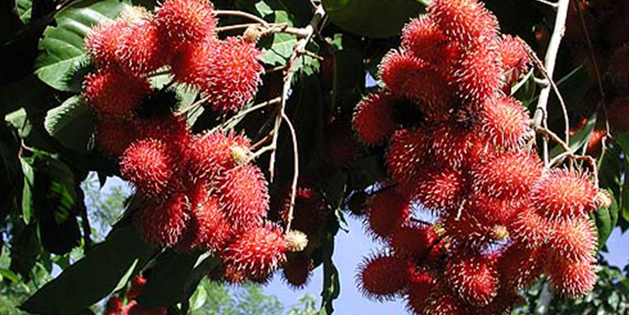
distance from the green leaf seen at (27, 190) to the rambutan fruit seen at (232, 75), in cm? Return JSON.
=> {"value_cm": 45.7}
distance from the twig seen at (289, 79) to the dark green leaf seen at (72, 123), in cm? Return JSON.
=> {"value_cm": 18.0}
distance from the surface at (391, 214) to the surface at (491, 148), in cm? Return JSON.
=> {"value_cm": 12.2}
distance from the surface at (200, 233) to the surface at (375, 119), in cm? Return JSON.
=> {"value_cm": 14.8}
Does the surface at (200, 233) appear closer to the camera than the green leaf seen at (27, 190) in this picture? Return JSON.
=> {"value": true}
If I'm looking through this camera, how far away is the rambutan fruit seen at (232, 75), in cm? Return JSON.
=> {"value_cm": 113.7}
